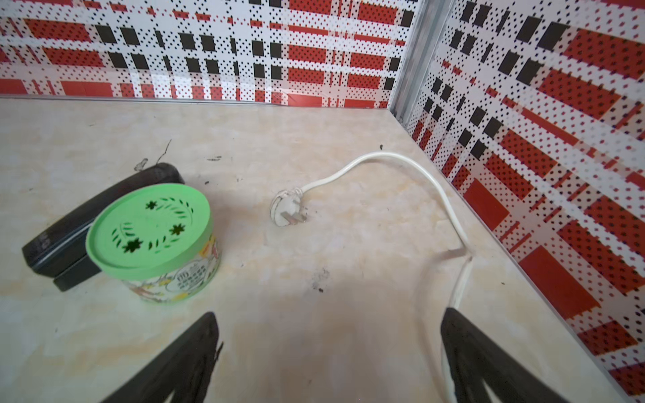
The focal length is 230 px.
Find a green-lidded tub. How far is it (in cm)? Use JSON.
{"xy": [149, 233], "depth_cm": 14.4}
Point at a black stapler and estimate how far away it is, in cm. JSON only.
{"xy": [70, 230], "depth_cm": 15.0}
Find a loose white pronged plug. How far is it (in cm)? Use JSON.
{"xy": [286, 211], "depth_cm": 20.8}
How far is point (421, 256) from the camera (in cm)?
22.0
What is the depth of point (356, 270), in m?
0.201
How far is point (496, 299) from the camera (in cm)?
19.9
